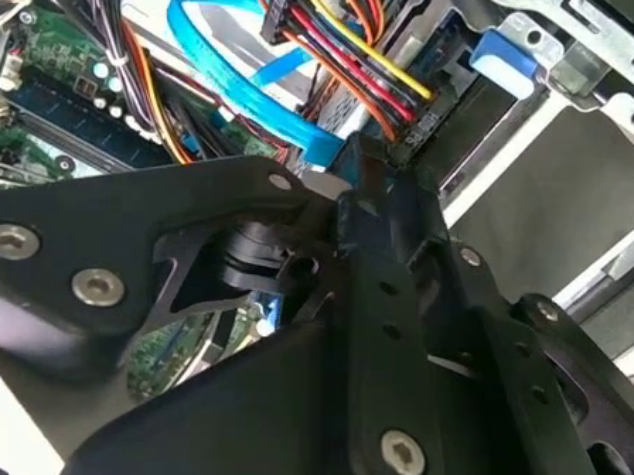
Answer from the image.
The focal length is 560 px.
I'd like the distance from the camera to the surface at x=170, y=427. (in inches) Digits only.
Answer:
2.5
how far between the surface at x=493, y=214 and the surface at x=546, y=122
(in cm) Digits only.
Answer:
13.0
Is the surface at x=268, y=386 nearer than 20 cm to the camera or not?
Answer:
Yes.
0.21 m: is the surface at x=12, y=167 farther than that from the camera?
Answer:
Yes.
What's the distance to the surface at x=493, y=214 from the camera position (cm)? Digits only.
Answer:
27.2
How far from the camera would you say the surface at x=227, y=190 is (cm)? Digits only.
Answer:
10.1
